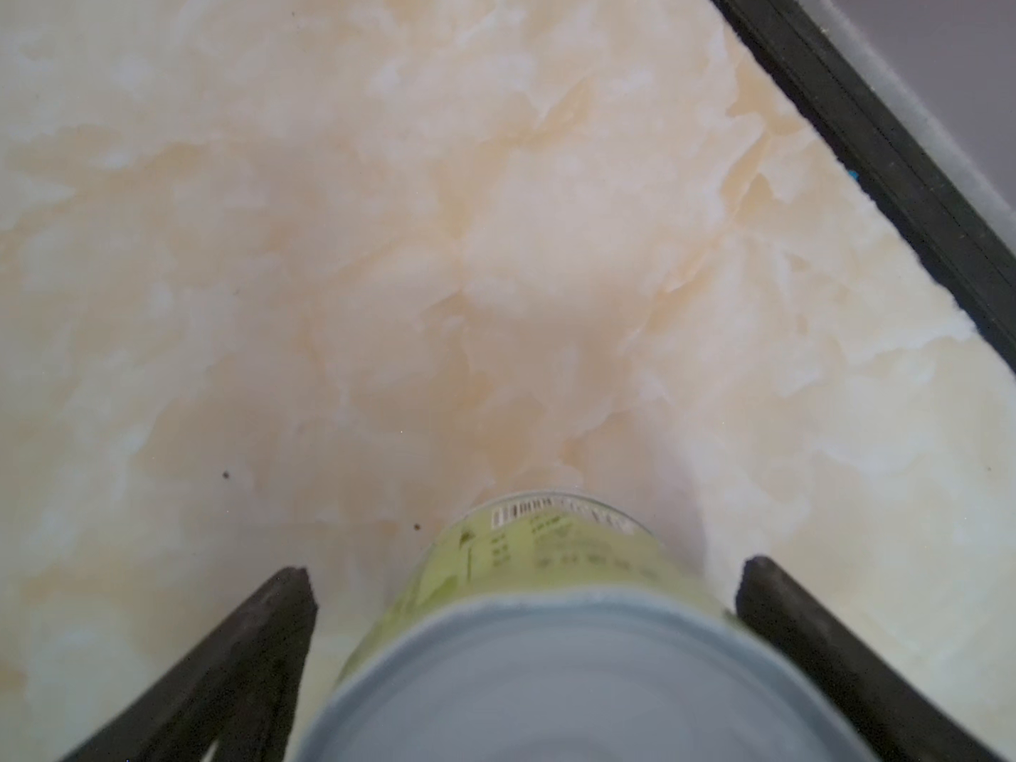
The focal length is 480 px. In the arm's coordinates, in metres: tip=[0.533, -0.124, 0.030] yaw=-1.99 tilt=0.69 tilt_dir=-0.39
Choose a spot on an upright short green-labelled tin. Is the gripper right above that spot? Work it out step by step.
Upright short green-labelled tin: at (563, 677)
Going straight down, the gripper lands at: (517, 586)
Error right in the picture ~ 0.006 m
Error up in the picture ~ 0.005 m, after correcting for the viewing angle (in raw pixels, the point is below the landing spot)
Picture right, in the arm's axes = (cos(yaw), sin(yaw)) = (cos(-1.99), sin(-1.99)) = (-0.407, -0.913)
Picture up, in the arm's axes = (-sin(yaw), cos(yaw)) = (0.913, -0.407)
Move = error right * picture right + error up * picture up = 0.006 * (-0.407, -0.913) + 0.005 * (0.913, -0.407) = (0.002, -0.008) m
Target = tip + move = (0.533, -0.124) + (0.002, -0.008) = (0.535, -0.132) m
Distance to move = sqrt(0.002**2 + (-0.008)**2) = 0.008 m
Lined up (within 0.02 m)? 0.008 < 0.02, so yes
